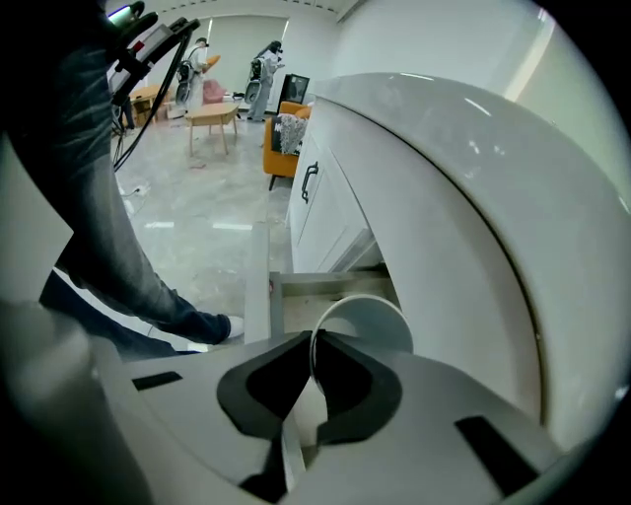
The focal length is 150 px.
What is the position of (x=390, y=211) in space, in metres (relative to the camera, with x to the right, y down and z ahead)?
(0.077, -0.046, 0.137)

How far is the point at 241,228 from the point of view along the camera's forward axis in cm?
89.2

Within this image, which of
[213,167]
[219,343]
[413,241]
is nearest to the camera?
[413,241]

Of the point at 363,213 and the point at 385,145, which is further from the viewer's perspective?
the point at 363,213

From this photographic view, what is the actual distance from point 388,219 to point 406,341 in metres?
0.116

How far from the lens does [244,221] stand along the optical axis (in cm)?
92.5

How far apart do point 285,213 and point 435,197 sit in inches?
41.52

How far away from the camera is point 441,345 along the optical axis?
0.078 m

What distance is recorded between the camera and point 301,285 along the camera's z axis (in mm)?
202

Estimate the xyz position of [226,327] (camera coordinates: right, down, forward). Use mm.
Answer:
(-366, 295, 523)

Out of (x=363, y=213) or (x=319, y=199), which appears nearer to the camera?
(x=363, y=213)

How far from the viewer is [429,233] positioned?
0.095 metres

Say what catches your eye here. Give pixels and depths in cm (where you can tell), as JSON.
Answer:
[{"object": "open drawer", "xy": [324, 287], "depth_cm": 22.3}, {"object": "white sink counter", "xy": [499, 165]}, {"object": "white cup", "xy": [367, 319], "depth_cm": 11.9}, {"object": "handle", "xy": [306, 182], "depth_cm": 42.9}]

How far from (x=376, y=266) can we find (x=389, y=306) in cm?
14.9

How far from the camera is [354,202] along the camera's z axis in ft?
0.672

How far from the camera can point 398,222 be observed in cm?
12.8

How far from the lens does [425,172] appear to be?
3.65 inches

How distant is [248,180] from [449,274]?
4.686 ft
